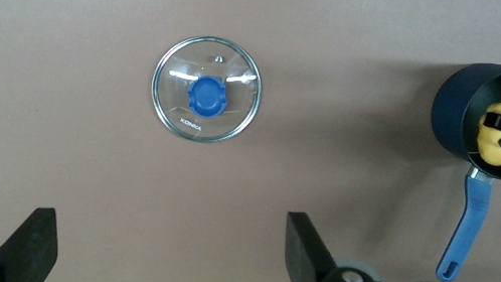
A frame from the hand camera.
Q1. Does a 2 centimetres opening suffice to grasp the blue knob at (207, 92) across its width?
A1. No

